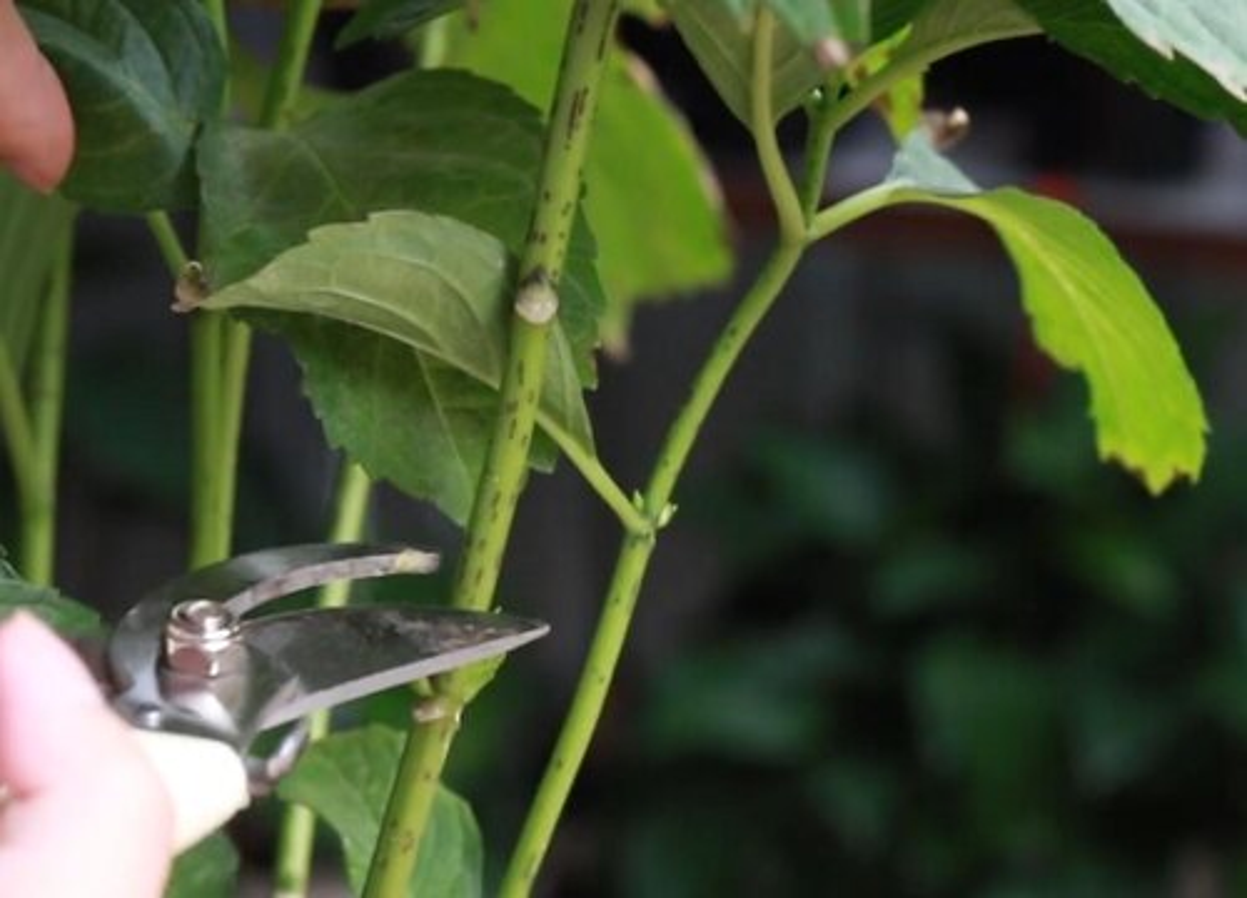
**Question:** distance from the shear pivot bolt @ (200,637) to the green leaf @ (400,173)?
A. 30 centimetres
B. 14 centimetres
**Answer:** B

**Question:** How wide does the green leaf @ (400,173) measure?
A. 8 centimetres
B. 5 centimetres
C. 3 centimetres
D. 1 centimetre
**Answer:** A

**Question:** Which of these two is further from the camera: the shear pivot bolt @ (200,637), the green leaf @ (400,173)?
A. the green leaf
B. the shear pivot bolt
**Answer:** A

